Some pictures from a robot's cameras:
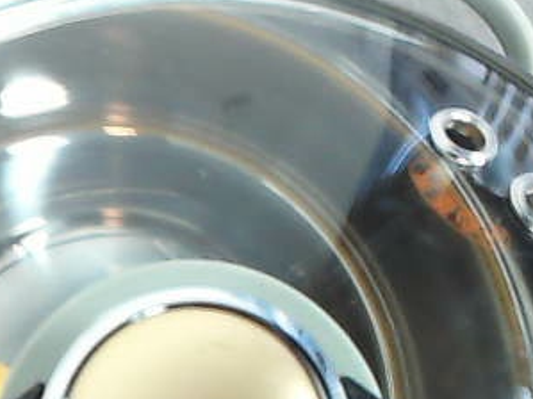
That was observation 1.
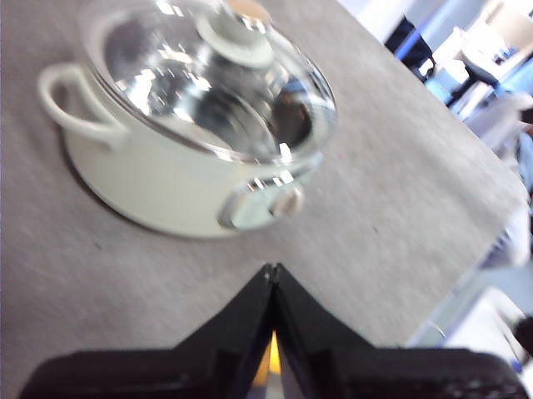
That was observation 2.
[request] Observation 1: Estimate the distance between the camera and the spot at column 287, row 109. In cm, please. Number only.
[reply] 20.5
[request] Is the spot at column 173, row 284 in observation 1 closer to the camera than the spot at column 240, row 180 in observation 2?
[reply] yep
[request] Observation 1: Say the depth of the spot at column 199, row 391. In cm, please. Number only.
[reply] 10.5
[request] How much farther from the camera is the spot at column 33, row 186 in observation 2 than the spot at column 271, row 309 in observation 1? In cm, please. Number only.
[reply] 23.9
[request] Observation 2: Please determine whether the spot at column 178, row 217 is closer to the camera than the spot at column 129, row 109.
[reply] nope
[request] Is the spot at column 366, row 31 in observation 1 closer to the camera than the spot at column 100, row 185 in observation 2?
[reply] yep
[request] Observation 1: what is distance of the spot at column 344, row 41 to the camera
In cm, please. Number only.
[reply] 19.3
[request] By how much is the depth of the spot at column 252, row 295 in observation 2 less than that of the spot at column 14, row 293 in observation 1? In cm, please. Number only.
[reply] 13.0
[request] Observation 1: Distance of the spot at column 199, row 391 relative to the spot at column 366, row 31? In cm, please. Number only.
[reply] 11.3
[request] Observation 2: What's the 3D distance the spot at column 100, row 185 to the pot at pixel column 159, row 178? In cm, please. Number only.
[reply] 6.8
